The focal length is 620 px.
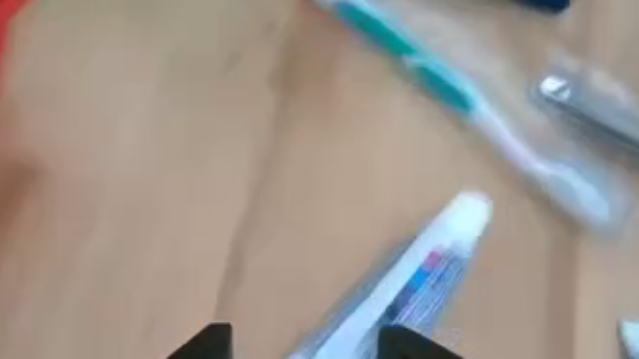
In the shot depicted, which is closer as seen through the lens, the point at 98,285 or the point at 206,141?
the point at 98,285

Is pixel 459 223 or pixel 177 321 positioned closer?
pixel 177 321

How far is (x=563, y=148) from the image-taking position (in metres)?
0.289

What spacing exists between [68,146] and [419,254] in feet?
0.423

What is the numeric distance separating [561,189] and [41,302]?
8.10 inches

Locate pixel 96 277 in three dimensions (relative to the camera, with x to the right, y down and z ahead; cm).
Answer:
(-7.2, 3.1, 19.2)

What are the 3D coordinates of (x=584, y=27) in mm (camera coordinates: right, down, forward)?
(129, -73, 330)

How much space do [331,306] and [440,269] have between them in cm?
4.2

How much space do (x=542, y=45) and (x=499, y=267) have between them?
12.0 cm

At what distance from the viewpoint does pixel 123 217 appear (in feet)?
0.669

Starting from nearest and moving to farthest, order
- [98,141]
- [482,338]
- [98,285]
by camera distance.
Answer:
[98,285] < [98,141] < [482,338]

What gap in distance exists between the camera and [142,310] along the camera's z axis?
0.193 m

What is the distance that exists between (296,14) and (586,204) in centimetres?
14.3

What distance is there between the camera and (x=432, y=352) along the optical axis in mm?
91

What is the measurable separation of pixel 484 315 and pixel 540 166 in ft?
0.228

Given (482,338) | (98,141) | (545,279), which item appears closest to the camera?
(98,141)

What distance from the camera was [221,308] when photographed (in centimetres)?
20.3

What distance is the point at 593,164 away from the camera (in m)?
0.289

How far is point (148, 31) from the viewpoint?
0.239m

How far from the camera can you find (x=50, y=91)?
0.701ft

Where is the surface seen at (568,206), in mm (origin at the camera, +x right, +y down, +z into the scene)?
(102, 12, 268)

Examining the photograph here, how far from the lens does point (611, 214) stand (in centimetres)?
28.3

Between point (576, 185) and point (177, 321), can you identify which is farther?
point (576, 185)
